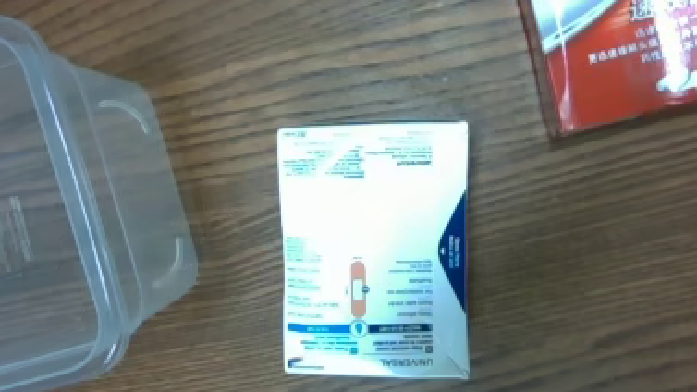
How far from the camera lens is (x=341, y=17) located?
0.286 meters

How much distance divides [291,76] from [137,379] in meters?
0.180

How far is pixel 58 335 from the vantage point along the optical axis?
322 mm

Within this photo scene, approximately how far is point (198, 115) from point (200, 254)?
7.0 centimetres

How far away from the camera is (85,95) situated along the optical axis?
0.246m

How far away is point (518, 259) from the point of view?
279mm

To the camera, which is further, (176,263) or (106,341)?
(176,263)

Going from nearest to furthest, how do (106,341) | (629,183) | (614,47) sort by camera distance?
(106,341) → (614,47) → (629,183)

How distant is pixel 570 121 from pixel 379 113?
0.284 feet

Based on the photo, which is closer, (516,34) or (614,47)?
(614,47)

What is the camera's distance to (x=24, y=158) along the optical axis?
318mm

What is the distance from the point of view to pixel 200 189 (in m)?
0.304

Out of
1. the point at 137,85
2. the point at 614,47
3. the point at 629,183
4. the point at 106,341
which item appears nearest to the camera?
the point at 106,341

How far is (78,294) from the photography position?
1.043 ft

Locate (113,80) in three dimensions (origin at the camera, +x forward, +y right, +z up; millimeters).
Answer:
(280, -110, 54)

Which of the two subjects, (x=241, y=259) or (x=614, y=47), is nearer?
(x=614, y=47)

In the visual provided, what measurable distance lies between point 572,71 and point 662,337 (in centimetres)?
12.9

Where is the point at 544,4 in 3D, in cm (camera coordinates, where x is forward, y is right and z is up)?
(24.1, 7.8, 7.6)

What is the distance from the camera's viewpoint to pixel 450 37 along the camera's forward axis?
0.278 m

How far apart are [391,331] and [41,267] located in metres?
0.197

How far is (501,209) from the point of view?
0.915ft

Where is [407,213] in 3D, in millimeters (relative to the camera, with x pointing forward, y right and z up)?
(251, 25, -8)

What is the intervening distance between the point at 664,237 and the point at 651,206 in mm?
15
